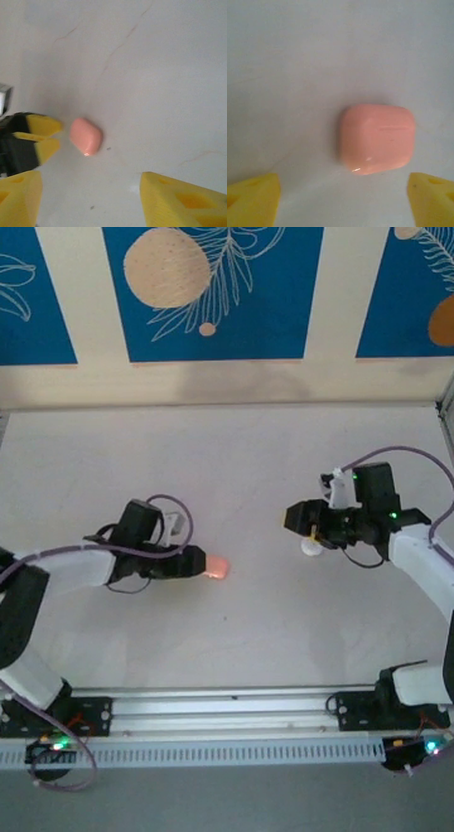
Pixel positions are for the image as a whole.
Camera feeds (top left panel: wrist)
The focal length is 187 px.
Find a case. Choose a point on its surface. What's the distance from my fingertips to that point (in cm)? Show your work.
Where the fingertips would meet: pixel (91, 179), depth ≈ 9.4 cm
Case: pixel (86, 135), depth ≈ 27.0 cm
Forward = object depth - fingertip depth = 27.0 - 9.4 = 17.6 cm
Right of the fingertips ≈ -0.4 cm
Down from the fingertips ≈ -0.1 cm
Distance = sqrt(forward^2 + right^2 + down^2) = sqrt(17.6^2 + (-0.4)^2 + (-0.1)^2) = 17.6 cm
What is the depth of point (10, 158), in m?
0.258
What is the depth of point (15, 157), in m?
0.257
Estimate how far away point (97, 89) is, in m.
0.283
